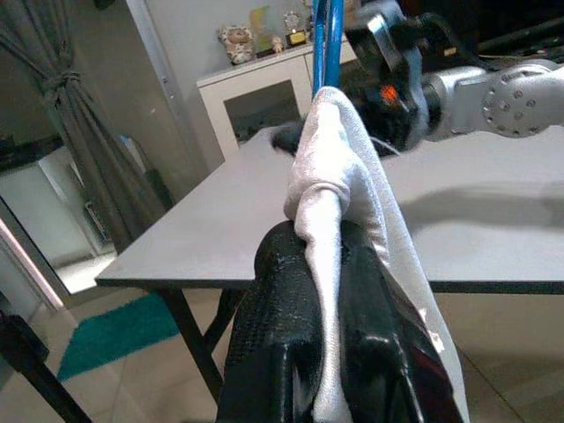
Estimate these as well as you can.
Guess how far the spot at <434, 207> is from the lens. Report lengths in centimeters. 44.3 cm
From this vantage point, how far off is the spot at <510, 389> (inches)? 35.1 in
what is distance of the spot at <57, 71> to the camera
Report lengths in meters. 1.192 m
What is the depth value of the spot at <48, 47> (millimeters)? 1162 mm
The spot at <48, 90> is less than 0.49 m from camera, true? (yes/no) no
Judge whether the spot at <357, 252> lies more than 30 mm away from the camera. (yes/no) yes
